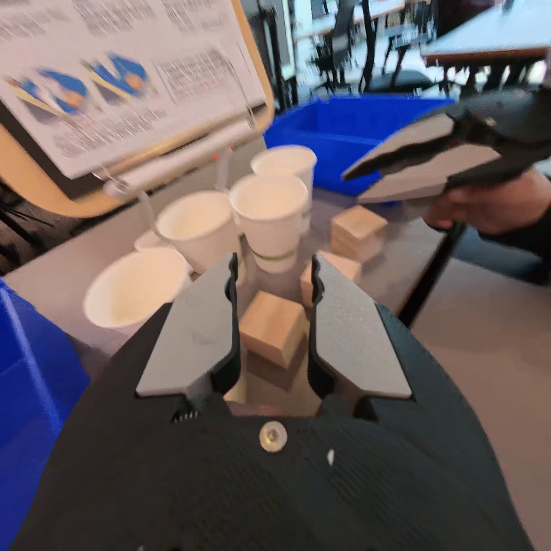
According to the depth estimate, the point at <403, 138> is 20.3 cm from the camera.
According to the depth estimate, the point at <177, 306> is 9.0 cm from the camera.
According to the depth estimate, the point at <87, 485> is 4.6 cm from the camera.
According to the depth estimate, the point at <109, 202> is 25.6 cm from the camera.
